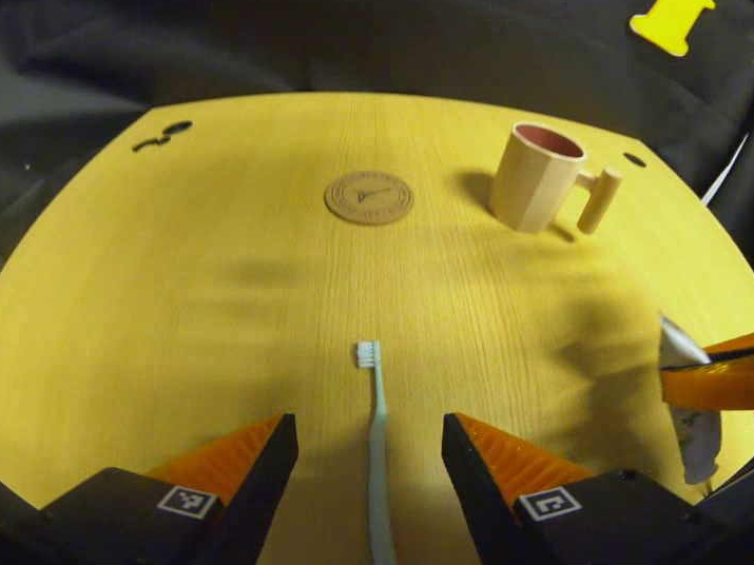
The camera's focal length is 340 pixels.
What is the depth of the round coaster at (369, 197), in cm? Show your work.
Actual size ≈ 9.3 cm
Edges: (324, 198), (412, 198)
Size in the image = 412 − 324 = 88 px
Depth = focal length × actual size / size in the image = 340 × 9.3 / 88 = 35.9 cm
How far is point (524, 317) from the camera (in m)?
0.252
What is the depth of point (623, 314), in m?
0.254
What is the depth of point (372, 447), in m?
0.178
